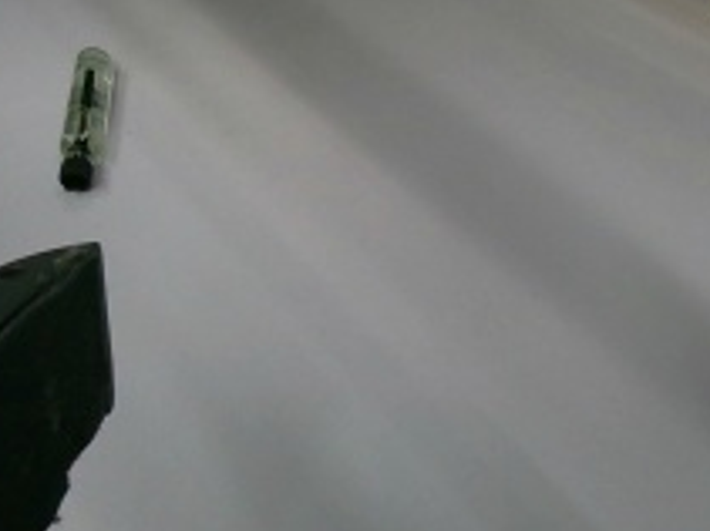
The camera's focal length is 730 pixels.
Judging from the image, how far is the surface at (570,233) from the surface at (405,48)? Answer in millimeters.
84 millimeters
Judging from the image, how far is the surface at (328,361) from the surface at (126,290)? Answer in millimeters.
53 millimeters
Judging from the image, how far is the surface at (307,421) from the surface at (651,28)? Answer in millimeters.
156 millimeters
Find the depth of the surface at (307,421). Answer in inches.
6.0 inches
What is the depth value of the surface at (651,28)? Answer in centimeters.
21.3 centimeters
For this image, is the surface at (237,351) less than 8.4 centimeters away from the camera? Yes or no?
No
